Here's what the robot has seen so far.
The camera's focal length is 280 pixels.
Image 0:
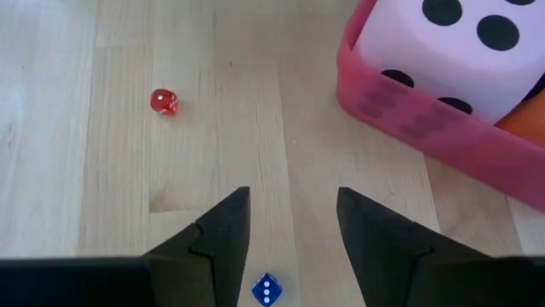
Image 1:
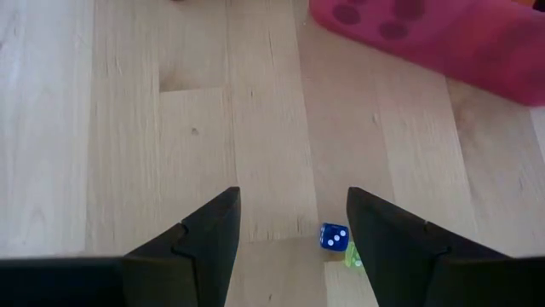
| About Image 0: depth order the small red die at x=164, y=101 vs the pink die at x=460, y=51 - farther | The small red die. |
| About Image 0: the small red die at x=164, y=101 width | 0.02 m. |
